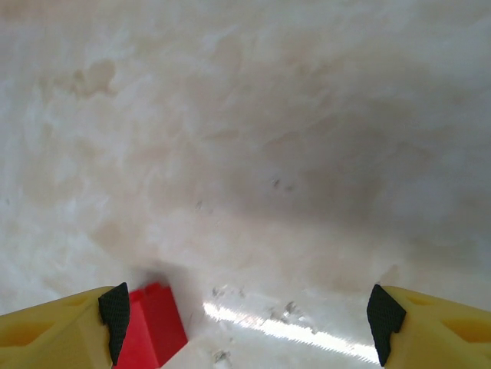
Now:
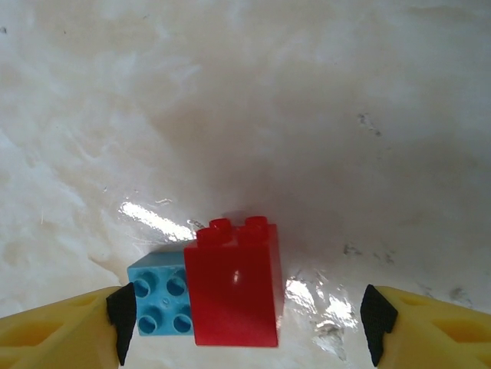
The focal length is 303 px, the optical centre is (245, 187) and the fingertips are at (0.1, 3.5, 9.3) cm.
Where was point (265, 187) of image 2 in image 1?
[159, 262]
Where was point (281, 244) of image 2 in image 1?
[176, 299]
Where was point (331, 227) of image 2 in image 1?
[204, 280]
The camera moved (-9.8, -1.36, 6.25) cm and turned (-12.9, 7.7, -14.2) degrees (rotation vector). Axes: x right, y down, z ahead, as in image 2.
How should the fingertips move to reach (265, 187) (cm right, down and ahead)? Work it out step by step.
In image 1: (159, 262)
Lens distortion: small
Without the rotation = (159, 262) rotated by (12.9, -7.7, 14.2) degrees = (108, 166)
Disparity in x = 108 - 265 = -157 px
Pixels from centre = 108 - 245 = -137 px
Depth = (focal length * move right - pixels from centre * move ahead) / disparity = (303 * (-9.8) - (-137) * 6.25) / (-157) = (-2969.4 - (-856.25)) / (-157) = -2113.15 / (-157) = 13.5 cm
Right of the camera = (x - centre x) * depth / focal length = (265 - 245) * 13.5 / 303 = 0.9 cm
Down from the camera = (y - centre y) * depth / focal length = (187 - 187) * 13.5 / 303 = 0.0 cm
Offset = (right, down, depth) - fingertips = (0.9, 0.0, 13.5) - (0.1, 3.5, 9.3) = (0.8, -3.5, 4.2) cm
If I closed now, would that point be between the fingertips? no
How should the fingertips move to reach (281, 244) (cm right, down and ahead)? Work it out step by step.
In image 1: (176, 299)
Lens distortion: small
Without the rotation = (176, 299) rotated by (12.9, -7.7, 14.2) degrees = (119, 205)
Disparity in x = 119 - 281 = -162 px
Pixels from centre = 119 - 245 = -126 px
Depth = (focal length * move right - pixels from centre * move ahead) / disparity = (303 * (-9.8) - (-126) * 6.25) / (-162) = (-2969.4 - (-787.5)) / (-162) = -2181.9 / (-162) = 13.5 cm
Right of the camera = (x - centre x) * depth / focal length = (281 - 245) * 13.5 / 303 = 1.6 cm
Down from the camera = (y - centre y) * depth / focal length = (244 - 187) * 13.5 / 303 = 2.5 cm
Offset = (right, down, depth) - fingertips = (1.6, 2.5, 13.5) - (0.1, 3.5, 9.3) = (1.5, -1.0, 4.2) cm
If I closed now, would that point be between the fingertips? no
